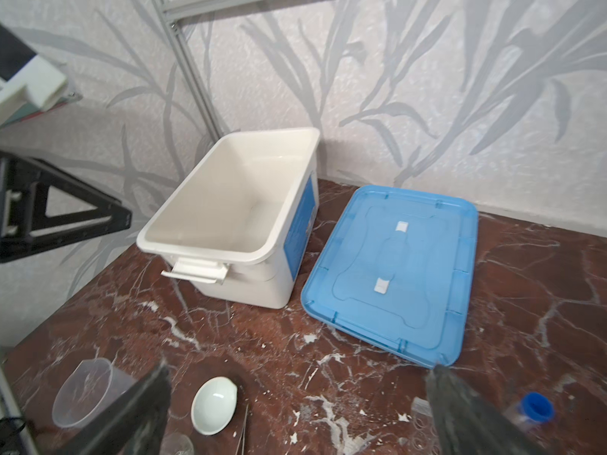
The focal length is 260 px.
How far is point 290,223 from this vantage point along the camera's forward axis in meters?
0.413

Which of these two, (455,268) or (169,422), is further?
(455,268)

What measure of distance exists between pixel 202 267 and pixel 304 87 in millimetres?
458

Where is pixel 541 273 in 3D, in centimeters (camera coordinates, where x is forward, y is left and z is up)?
(41.9, -37.8, -6.9)

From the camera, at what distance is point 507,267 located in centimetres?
43.6

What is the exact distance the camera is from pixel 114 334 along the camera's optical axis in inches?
19.33

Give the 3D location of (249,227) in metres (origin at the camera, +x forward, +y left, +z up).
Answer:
(0.621, 0.134, 0.000)

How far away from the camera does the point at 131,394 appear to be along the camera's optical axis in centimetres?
7.6

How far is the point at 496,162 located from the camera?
496mm

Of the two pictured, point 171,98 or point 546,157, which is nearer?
point 546,157

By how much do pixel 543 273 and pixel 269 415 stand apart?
18.48 inches

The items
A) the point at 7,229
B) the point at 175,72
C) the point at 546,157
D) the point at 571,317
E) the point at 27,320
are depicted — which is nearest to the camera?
the point at 7,229

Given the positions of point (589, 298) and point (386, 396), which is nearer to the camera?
point (386, 396)

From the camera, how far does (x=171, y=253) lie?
1.174 feet

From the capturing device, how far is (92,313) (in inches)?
21.16

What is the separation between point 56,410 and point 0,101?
13.79 inches

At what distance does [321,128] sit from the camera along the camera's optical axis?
651mm

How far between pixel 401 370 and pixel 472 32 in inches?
19.07

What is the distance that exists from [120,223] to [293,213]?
261 mm

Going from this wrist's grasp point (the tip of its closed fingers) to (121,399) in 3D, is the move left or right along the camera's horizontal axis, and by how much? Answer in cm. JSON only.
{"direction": "left", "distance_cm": 5.0}

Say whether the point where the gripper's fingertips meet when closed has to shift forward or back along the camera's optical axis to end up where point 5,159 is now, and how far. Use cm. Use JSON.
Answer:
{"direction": "forward", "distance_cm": 5.6}

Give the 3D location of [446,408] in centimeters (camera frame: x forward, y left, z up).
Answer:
(8.3, -4.6, -5.4)

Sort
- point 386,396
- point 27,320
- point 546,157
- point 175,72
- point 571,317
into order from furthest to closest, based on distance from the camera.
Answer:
point 175,72 → point 27,320 → point 546,157 → point 571,317 → point 386,396

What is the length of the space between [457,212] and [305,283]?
0.334 m

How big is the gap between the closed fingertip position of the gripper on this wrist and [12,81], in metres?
0.268

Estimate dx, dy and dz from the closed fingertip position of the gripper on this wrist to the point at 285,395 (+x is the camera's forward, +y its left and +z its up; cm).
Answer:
(27.5, 2.3, -17.6)

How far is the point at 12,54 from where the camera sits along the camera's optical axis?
0.178 metres
